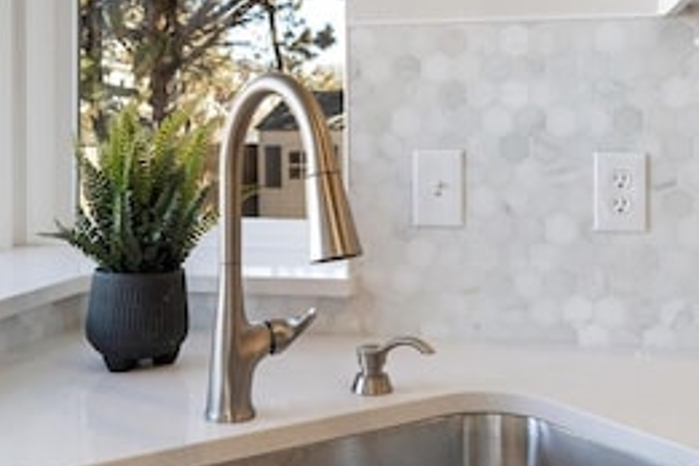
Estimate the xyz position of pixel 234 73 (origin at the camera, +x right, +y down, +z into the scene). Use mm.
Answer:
(-215, -299, 1816)

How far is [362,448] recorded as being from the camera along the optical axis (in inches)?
48.0

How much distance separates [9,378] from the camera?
4.41 ft

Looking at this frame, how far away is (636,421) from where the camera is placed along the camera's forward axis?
117cm

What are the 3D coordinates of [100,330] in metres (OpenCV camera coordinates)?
(-0.33, 0.13, 1.35)

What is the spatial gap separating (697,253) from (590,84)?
0.29 meters

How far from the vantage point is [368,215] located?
155 cm

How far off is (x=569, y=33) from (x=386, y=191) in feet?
1.21

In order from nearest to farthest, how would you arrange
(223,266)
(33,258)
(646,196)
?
(223,266) < (646,196) < (33,258)

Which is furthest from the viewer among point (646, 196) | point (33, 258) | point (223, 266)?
point (33, 258)

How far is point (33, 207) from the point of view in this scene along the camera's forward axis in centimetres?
188

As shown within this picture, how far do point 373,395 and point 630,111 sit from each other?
1.88 feet

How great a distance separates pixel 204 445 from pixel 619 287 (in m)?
0.69

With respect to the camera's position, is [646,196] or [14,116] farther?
[14,116]

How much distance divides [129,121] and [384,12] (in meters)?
0.44

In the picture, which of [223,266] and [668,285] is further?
[668,285]

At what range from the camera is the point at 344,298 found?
1571 mm

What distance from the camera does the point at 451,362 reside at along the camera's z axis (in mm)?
1416

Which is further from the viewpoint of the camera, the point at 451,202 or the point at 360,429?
the point at 451,202

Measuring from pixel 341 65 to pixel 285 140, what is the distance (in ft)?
0.56

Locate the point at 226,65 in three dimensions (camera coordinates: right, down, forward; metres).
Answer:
(-0.23, -0.31, 1.82)

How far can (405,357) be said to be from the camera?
1454 mm

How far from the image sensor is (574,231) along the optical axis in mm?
1481
